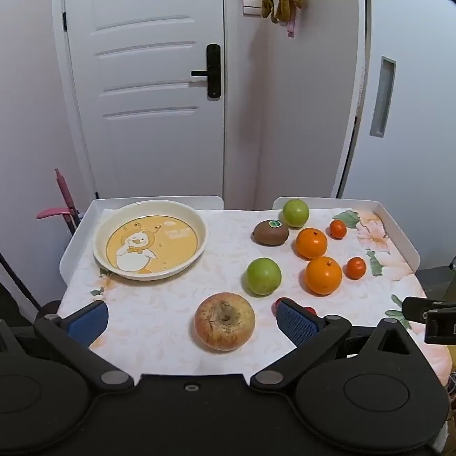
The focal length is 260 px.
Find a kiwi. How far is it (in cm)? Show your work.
Position in the image: (268, 232)
Endpoints: (270, 219), (270, 245)
Apparent span = 245 − 219 = 26 px
Physical span ≈ 4.6 cm
Distance = focal length × physical span / apparent span = 260 × 4.6 / 26 = 46.0 cm
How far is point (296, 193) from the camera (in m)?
0.849
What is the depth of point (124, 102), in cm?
115.9
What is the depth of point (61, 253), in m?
1.209
